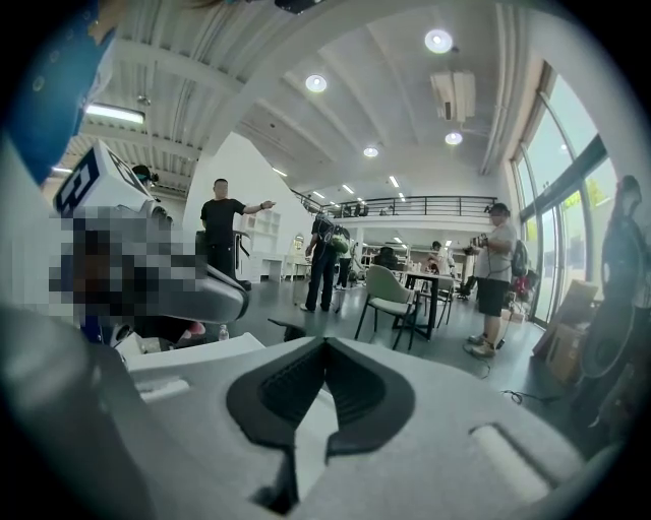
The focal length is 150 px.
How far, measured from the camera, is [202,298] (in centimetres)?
8.1

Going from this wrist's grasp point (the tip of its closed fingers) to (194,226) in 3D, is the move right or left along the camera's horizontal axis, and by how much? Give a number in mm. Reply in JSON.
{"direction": "left", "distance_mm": 2255}

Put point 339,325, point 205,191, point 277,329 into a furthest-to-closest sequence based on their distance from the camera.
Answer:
1. point 205,191
2. point 339,325
3. point 277,329

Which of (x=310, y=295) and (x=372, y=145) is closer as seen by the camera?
(x=310, y=295)

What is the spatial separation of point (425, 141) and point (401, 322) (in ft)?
20.621

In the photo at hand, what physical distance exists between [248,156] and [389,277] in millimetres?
3912

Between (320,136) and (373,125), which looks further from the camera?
(320,136)

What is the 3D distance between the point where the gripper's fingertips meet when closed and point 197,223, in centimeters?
309.5

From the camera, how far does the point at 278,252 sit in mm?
4240

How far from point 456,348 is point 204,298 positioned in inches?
83.17

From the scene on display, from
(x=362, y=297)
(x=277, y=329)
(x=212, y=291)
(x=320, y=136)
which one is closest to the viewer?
(x=212, y=291)

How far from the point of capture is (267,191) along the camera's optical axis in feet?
11.804

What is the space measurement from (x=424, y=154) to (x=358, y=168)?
2.790 metres

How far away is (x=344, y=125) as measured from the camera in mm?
4264

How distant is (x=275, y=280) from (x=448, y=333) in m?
3.963

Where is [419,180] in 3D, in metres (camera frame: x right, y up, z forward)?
(3.453, 3.082, 4.852)

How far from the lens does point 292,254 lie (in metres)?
4.666

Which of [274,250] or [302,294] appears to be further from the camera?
[274,250]

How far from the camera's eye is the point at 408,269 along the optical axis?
6.249 feet

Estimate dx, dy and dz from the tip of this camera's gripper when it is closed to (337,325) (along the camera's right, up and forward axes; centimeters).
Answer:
(12.5, -74.3, 172.1)

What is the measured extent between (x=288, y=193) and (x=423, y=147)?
5442mm

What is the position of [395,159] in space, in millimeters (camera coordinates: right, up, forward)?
(2704, 4105, 5184)

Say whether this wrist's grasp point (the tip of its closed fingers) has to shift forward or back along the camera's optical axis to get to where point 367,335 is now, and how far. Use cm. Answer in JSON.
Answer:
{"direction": "forward", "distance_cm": 149.0}

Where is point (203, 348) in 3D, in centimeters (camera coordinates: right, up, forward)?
(-39.5, -27.8, 37.0)

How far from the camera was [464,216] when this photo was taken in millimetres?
3960

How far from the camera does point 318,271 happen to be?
2.240 meters

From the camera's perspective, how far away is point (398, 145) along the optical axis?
189.60 inches
